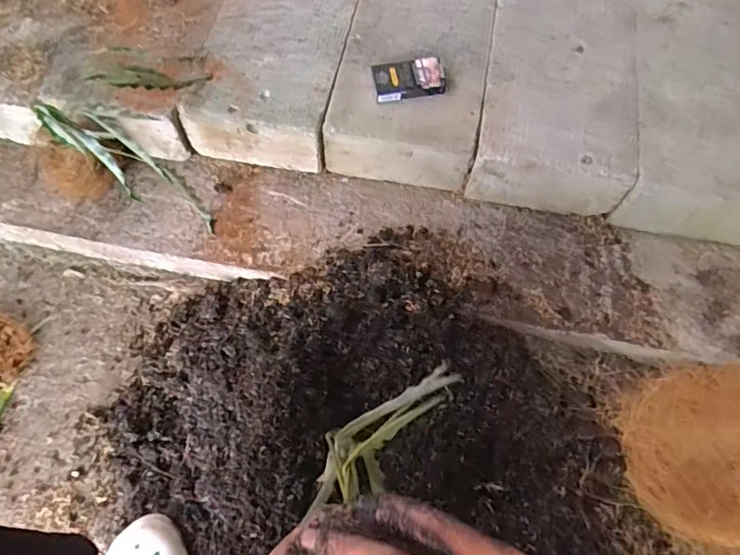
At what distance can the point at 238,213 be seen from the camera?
760 millimetres

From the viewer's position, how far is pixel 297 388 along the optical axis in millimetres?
613

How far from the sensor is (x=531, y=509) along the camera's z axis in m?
0.63

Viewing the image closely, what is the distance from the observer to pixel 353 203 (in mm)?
770

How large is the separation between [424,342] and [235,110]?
397 mm

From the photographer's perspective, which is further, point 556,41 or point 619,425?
point 556,41

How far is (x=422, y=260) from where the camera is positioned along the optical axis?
0.72 meters

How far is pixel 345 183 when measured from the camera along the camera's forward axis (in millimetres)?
786

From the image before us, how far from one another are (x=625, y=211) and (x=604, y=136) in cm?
10.4

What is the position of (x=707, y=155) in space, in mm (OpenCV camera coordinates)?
(416, -152, 680)

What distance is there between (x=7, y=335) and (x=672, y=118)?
934 millimetres

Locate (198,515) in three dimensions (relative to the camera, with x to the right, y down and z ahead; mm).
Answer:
(-202, 279, 614)

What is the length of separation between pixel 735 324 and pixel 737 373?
7.1 cm

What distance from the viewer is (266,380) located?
622 millimetres

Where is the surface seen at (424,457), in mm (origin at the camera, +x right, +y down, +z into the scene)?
(65, 219, 651)

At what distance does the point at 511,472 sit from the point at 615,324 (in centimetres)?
23.2

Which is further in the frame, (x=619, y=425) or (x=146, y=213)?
(x=146, y=213)

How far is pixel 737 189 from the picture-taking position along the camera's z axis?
0.66 m

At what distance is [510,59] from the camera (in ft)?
2.46

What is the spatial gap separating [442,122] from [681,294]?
1.258 ft
